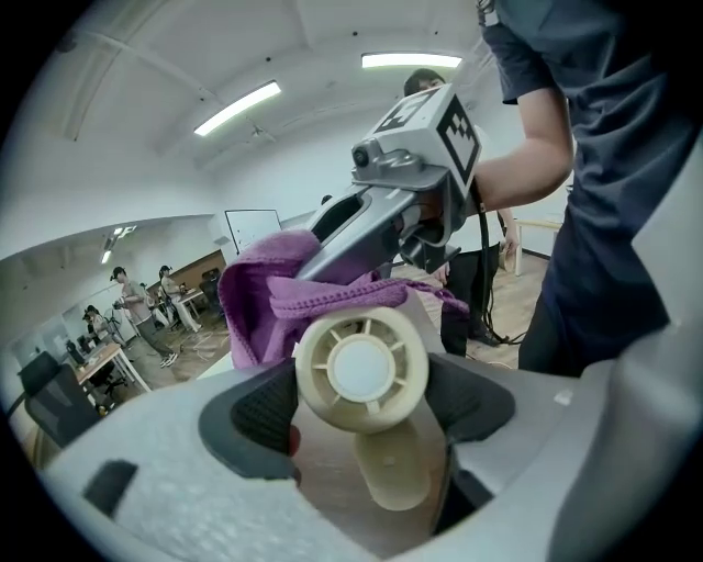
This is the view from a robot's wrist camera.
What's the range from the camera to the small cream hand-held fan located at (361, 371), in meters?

0.074 meters

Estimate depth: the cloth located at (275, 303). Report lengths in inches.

3.4 inches

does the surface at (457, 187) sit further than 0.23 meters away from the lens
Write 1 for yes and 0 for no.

0

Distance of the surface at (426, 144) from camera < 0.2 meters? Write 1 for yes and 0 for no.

1

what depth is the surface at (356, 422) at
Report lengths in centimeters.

6.6 centimeters

